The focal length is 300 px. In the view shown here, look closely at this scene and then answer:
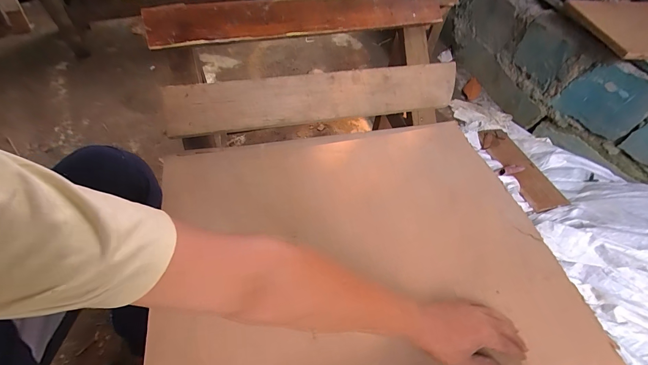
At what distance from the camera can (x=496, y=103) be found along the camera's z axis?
51.44 inches

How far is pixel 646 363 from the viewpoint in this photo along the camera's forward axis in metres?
0.671

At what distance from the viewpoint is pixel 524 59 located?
1.165m

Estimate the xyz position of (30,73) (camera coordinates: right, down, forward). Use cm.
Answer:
(-120.1, -44.8, 122.9)

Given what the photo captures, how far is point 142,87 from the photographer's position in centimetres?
124.7

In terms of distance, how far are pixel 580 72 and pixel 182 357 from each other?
132.6 cm

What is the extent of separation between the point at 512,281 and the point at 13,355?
0.649 m

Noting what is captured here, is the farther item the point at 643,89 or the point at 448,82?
the point at 643,89

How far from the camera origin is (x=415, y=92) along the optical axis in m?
0.664

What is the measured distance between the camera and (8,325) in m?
0.318

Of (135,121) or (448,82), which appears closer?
(448,82)

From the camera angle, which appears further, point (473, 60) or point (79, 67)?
point (473, 60)

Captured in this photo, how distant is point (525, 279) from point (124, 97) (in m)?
1.442

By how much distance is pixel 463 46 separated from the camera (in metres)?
1.495

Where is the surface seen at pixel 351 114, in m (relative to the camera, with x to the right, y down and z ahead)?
(0.060, -0.149, 0.660)

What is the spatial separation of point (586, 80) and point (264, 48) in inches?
50.09

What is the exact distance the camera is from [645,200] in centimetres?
82.2

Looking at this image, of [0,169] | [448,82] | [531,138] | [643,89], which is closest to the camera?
[0,169]

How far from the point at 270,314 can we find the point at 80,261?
147 millimetres

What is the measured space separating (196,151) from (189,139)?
0.031 m

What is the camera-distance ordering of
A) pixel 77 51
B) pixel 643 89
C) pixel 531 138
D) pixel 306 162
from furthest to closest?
1. pixel 77 51
2. pixel 531 138
3. pixel 643 89
4. pixel 306 162

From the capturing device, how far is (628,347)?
27.26 inches

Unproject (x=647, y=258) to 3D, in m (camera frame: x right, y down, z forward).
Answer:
(0.800, 0.187, 0.742)
